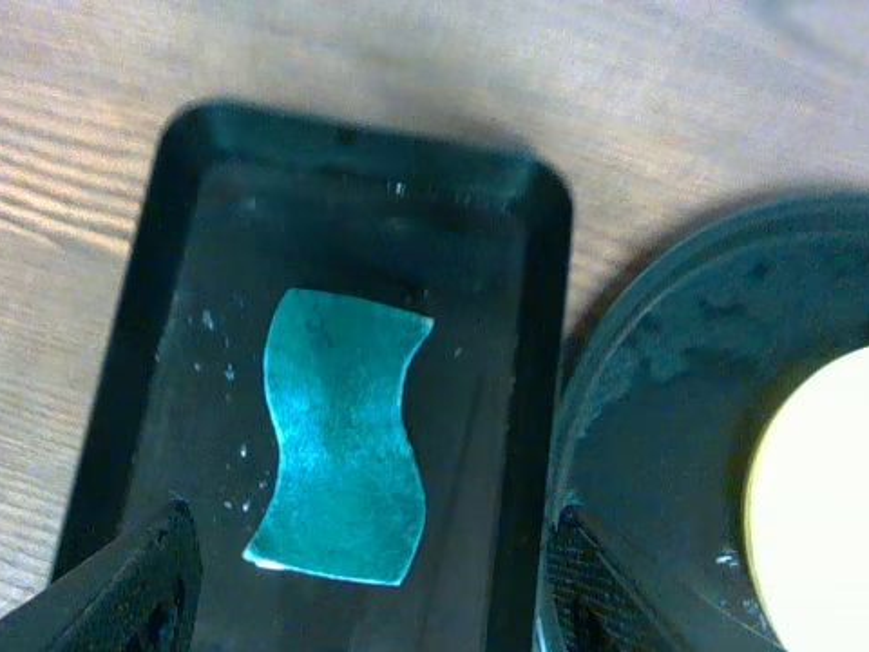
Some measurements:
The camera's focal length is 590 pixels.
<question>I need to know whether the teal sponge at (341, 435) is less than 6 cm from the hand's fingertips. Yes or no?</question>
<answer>No</answer>
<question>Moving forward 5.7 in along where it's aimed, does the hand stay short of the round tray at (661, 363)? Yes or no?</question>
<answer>Yes</answer>
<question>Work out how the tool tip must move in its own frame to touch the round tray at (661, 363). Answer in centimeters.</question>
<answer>Move 14.1 cm to the right, 7.1 cm down and 18.1 cm forward.</answer>
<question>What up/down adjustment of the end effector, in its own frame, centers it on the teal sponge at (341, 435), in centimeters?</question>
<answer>Shift 7.4 cm down.</answer>
